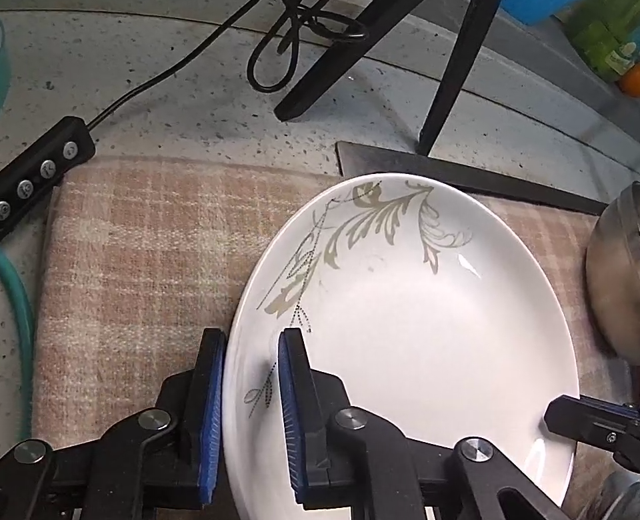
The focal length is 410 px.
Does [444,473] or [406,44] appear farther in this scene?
[406,44]

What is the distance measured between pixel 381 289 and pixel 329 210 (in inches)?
1.74

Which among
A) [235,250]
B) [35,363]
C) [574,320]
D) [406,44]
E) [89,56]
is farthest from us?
[406,44]

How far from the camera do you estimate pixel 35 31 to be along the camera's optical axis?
0.188 m

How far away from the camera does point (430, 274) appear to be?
185 mm

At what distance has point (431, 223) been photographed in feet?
0.596

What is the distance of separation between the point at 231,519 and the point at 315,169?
0.188m

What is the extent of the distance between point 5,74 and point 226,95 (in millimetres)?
136

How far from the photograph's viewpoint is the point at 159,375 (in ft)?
0.434

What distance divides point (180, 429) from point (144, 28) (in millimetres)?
257

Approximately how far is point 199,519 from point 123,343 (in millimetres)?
70

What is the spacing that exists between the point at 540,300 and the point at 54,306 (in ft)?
0.706

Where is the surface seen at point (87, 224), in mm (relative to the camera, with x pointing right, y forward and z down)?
(-87, 136, -13)

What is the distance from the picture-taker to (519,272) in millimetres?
191

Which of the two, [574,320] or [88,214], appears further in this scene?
[574,320]

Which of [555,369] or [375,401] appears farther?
[555,369]

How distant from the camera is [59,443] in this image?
10.4 centimetres

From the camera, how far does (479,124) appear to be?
1.128 feet

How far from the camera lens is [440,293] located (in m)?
0.185

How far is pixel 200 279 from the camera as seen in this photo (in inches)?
5.97

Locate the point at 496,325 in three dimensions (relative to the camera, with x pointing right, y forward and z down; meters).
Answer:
(0.090, 0.192, 0.033)

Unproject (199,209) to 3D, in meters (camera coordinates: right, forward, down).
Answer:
(-0.049, 0.162, -0.021)

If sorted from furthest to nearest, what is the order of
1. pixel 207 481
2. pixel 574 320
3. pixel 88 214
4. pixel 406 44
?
pixel 406 44, pixel 574 320, pixel 88 214, pixel 207 481
